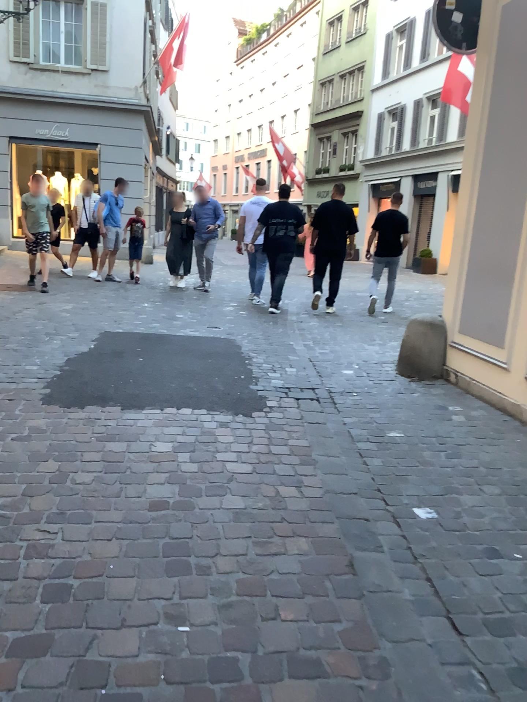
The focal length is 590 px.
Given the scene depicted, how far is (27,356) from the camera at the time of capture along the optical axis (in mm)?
4504

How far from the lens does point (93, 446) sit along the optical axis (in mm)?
2930

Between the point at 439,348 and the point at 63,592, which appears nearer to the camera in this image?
the point at 63,592

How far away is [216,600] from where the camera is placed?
1.85 m

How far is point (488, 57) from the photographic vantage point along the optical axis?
13.1 feet

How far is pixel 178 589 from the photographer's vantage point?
188cm

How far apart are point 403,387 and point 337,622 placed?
2747 mm

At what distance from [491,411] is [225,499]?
7.07 feet

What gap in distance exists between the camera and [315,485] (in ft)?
8.95

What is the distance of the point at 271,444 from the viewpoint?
3.18 metres

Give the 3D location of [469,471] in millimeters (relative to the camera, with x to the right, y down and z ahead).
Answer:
(1038, 645, 2945)

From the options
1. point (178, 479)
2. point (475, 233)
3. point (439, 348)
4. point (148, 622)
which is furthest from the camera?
point (439, 348)

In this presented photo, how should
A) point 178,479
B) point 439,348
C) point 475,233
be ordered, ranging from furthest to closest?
point 439,348 > point 475,233 > point 178,479

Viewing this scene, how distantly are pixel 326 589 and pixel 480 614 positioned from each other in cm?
49

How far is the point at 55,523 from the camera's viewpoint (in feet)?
7.23

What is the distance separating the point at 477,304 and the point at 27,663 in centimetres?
359

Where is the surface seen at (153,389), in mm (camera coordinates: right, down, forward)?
(-725, 308, 3914)

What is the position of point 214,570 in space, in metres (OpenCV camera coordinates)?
(-0.16, 0.78, 2.00)

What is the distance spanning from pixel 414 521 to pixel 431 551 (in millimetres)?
228

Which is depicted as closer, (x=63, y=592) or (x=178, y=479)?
(x=63, y=592)

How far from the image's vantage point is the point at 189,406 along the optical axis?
3.67 metres

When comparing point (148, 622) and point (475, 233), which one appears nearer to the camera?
point (148, 622)

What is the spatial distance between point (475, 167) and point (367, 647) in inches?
136
